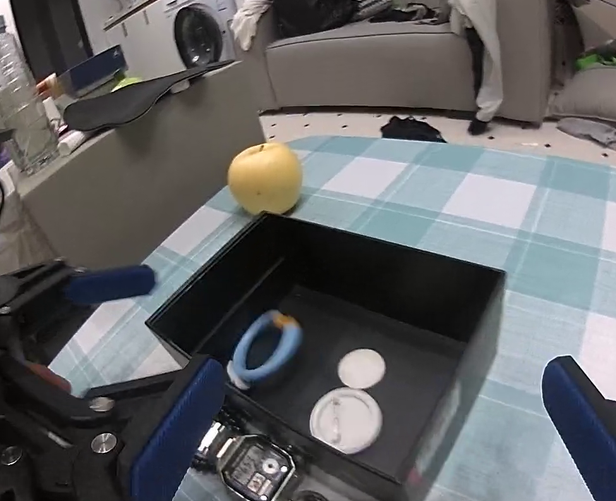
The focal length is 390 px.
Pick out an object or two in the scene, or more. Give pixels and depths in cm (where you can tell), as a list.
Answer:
- open black box (476, 302)
- yellow apple (265, 177): 36.4 cm
- white disc (362, 367): 23.8 cm
- blue bangle (267, 351)
- steel watch (256, 469): 19.1 cm
- white pin badge (344, 420): 21.1 cm

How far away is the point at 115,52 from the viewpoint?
132.9 cm

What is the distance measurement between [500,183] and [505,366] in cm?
21.3

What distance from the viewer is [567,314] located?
0.719 feet

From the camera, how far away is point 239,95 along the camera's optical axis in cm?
53.0

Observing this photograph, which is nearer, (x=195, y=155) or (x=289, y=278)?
(x=289, y=278)

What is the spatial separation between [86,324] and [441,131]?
120.9cm

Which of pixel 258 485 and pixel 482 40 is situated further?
pixel 482 40

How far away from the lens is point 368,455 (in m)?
0.19

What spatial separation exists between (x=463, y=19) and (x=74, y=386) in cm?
126.9

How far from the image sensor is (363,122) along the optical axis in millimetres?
1454

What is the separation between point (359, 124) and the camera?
145.3 cm

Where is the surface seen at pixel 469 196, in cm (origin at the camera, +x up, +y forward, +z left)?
(5.2, 34.9, -15.4)

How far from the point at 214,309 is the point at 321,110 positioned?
156.6 cm

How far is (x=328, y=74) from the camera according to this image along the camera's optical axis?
1460 millimetres

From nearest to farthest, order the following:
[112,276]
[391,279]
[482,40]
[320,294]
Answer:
1. [112,276]
2. [391,279]
3. [320,294]
4. [482,40]

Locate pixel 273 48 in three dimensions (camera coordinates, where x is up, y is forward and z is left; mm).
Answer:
(869, 1537, 184)

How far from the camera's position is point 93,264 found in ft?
1.41
